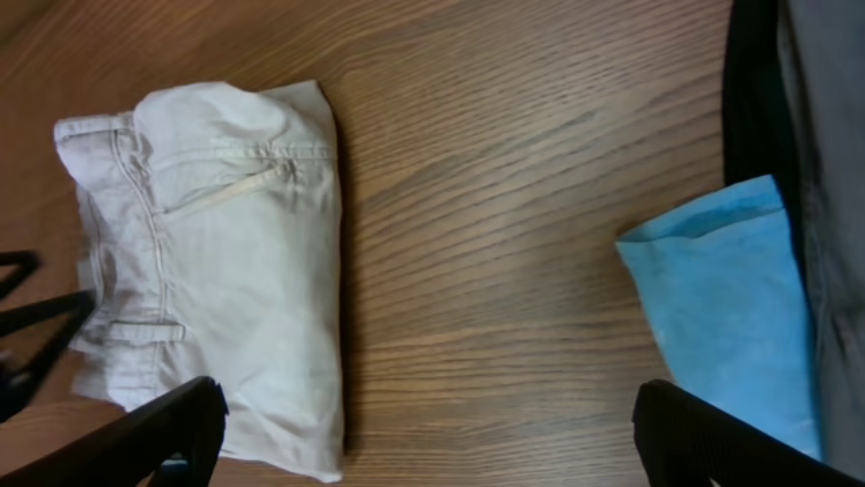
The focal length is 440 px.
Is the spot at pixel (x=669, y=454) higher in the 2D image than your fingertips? No.
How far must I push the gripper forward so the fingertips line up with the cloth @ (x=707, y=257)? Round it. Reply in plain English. The cloth @ (x=707, y=257) is 15 cm ahead.
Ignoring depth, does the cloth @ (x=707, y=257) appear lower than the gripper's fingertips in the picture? No.
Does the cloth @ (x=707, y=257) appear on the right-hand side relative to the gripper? Yes
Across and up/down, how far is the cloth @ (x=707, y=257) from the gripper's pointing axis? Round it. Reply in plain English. Move the gripper 16 cm right and 4 cm down.
